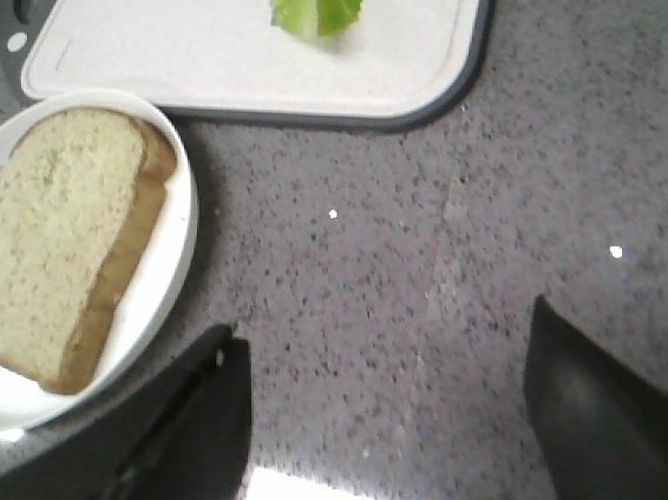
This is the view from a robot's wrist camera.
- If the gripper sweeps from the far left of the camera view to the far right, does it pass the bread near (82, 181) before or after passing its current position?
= before
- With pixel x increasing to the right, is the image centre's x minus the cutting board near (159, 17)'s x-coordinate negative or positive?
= positive
